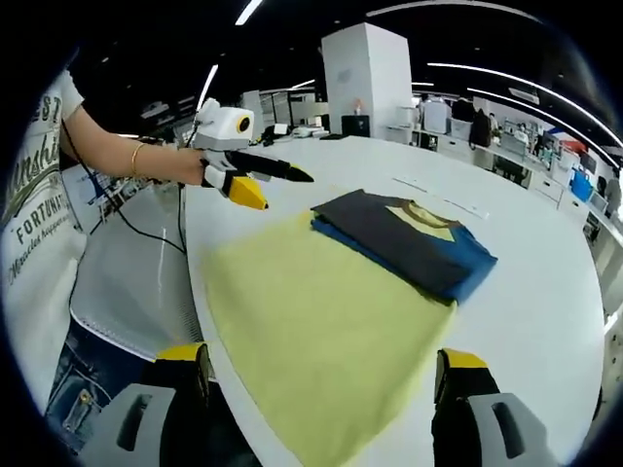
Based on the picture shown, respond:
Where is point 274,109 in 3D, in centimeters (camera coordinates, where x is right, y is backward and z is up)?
(-129.9, -487.3, 420.0)

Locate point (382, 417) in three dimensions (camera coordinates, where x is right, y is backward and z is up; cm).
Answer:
(5.6, -13.3, -14.7)

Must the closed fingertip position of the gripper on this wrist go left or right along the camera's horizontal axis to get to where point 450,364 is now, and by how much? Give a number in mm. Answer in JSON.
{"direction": "right", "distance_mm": 54}

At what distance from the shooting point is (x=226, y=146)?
233 mm

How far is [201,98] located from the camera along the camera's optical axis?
3.786m

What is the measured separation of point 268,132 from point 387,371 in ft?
6.116

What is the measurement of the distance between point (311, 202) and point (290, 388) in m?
0.387

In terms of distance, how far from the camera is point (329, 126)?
3.035 m

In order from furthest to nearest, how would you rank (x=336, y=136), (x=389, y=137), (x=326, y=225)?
1. (x=389, y=137)
2. (x=336, y=136)
3. (x=326, y=225)

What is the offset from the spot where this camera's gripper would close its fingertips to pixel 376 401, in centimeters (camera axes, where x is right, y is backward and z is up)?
(4.1, -2.0, -8.1)

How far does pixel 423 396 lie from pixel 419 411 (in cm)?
1.6

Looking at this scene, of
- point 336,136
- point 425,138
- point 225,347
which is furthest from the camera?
point 425,138

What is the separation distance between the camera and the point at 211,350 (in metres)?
0.199

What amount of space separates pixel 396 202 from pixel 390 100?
2.876m

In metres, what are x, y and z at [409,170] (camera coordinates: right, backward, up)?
(0.312, -0.628, 0.285)

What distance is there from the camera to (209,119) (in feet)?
0.672

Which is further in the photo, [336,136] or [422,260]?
[336,136]

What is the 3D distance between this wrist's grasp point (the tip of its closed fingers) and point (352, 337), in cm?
8.9

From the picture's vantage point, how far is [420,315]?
215 mm

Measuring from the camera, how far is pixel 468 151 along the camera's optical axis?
61.86 inches

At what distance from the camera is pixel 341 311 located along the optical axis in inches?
9.22

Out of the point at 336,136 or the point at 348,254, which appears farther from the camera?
the point at 336,136

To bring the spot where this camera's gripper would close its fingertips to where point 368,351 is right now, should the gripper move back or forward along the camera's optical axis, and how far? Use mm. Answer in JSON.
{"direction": "forward", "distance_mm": 63}

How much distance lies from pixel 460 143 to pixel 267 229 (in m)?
2.321

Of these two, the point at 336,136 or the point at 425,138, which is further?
the point at 425,138

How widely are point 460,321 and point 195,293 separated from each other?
37.2 centimetres

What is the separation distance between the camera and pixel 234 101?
4.399 meters
